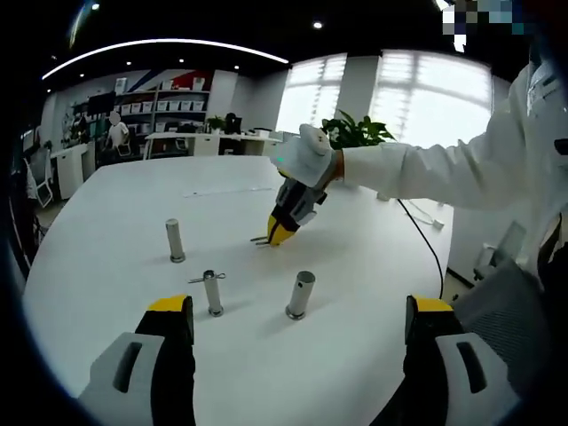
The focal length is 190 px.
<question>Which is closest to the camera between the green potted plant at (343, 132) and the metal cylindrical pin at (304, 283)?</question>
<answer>The metal cylindrical pin</answer>
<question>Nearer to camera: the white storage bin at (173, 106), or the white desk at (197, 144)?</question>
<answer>The white desk</answer>
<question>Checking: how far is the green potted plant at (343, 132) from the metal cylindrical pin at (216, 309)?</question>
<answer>0.87 m</answer>
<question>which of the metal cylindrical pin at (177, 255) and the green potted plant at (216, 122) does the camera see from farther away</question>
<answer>The green potted plant</answer>
